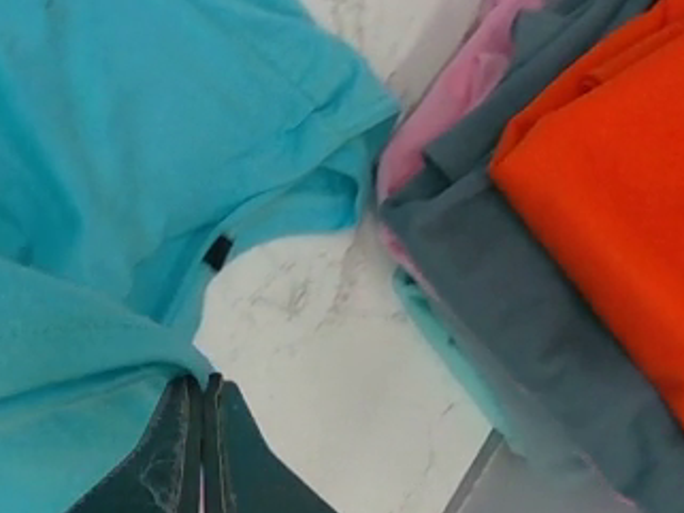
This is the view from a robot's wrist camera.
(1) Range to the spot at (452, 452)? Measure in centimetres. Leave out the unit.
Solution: 50.7
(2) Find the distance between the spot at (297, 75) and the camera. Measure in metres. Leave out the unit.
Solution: 0.392
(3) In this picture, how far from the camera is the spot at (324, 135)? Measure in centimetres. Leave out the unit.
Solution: 39.4
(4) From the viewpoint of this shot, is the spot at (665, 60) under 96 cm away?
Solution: Yep.
